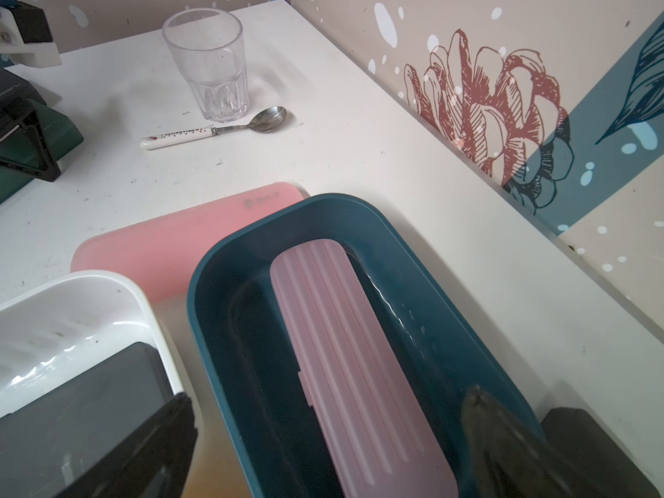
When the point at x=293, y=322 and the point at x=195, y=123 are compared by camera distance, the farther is the point at x=195, y=123.
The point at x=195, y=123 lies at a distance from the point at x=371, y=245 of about 0.279 m.
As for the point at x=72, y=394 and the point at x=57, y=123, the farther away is the point at x=57, y=123.
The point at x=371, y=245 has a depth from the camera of 0.263 m.
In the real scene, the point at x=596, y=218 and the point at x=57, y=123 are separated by 0.623 m, point to point.
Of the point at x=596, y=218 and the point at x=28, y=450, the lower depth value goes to the point at x=28, y=450.
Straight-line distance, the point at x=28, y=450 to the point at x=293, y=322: 0.182 m.
